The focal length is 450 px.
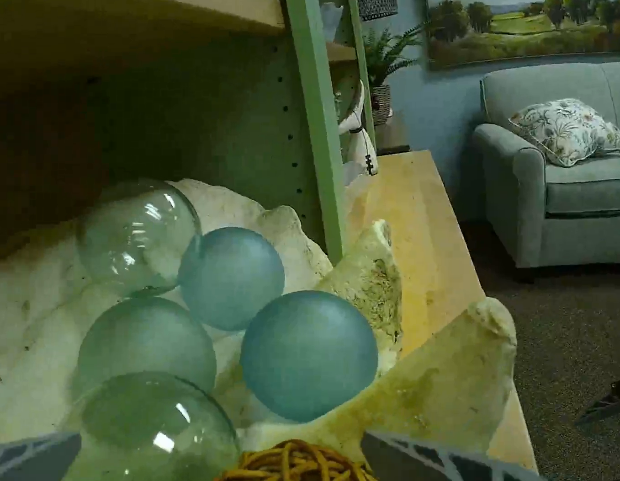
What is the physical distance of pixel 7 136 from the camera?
15.98 inches

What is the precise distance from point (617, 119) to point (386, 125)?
125.7 centimetres

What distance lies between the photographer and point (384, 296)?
1.099ft

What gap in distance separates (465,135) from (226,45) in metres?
2.55

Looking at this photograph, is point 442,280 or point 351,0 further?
point 351,0

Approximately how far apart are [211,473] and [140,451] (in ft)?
0.12

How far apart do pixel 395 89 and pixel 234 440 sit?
2803 millimetres

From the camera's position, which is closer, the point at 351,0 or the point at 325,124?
the point at 325,124

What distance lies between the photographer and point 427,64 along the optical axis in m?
2.72

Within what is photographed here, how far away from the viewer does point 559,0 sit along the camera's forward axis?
2.52 metres

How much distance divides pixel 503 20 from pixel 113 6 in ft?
9.51

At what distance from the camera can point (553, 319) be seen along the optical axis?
1856 millimetres

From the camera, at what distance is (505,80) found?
2521 millimetres

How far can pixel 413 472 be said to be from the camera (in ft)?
0.29

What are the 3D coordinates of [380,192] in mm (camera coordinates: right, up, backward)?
(162, 110, -1062)

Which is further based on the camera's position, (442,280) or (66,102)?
(442,280)

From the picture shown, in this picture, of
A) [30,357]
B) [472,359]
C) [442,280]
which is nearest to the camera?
[472,359]

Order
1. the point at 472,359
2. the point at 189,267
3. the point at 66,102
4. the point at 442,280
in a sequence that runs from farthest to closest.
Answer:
the point at 442,280
the point at 66,102
the point at 189,267
the point at 472,359

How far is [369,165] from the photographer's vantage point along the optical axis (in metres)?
1.21

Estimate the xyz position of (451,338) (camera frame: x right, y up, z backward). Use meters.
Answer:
(0.063, -0.042, -0.200)

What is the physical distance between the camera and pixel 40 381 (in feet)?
0.90

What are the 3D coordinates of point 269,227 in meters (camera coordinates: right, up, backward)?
(-0.038, 0.016, -0.465)

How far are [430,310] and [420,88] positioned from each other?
97.55 inches
